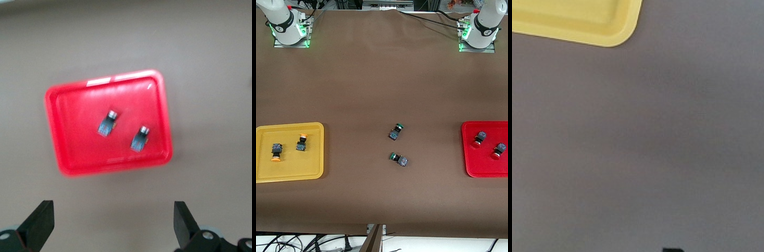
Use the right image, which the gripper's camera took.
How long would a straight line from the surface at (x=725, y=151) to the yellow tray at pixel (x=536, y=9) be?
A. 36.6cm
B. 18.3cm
A
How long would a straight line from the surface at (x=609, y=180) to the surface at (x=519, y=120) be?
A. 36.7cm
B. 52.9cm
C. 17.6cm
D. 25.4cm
C
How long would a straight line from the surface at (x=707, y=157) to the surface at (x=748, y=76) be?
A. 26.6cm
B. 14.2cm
B
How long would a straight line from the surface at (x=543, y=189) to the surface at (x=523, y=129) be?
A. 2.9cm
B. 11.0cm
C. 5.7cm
B
